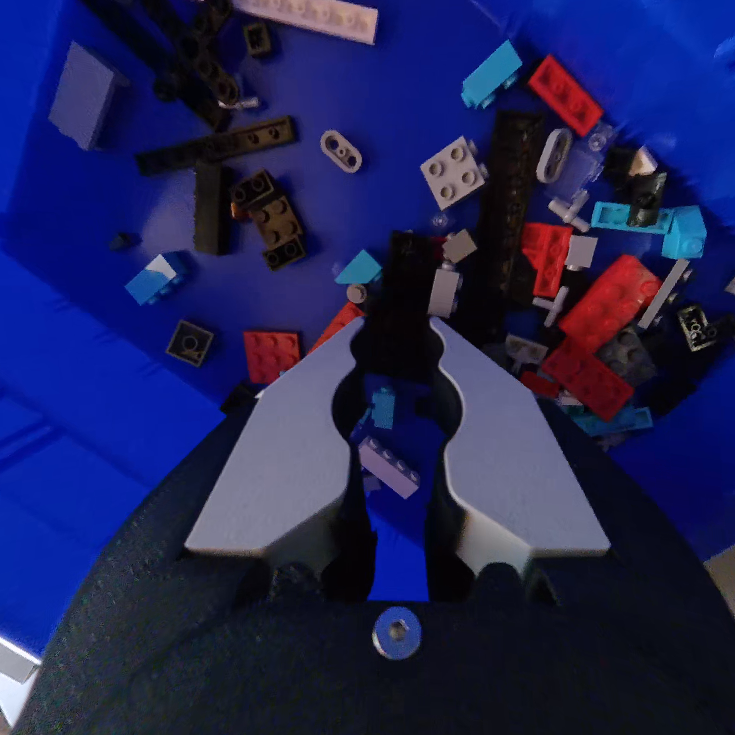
Prompt: Which sits closer to the camera, the blue bin at [641, 17] or the surface at [601, 112], in this frame?
Response: The blue bin at [641, 17].

Prompt: How far from the camera would you say the surface at [311, 275] is in centimetres?
Response: Its depth is about 16.0 cm.

Prompt: Now determine: the surface at [355, 541] or the surface at [627, 315], which is farther from the camera?
Response: The surface at [355, 541] is the more distant one.

Prompt: What's the range from the camera to the surface at [419, 593] in centimetres?
Response: Depth: 18.3 cm.

Prompt: Say the depth of the surface at [612, 168]. In centimetres, please.
Response: About 11.9 cm from the camera.

Prompt: How distant is the blue bin at [641, 17] from the surface at [419, 593] in centimetres?
Response: Approximately 20.9 cm.

Prompt: distance camera the surface at [23, 268]
In centimetres, please.
Response: 18.8 cm from the camera.

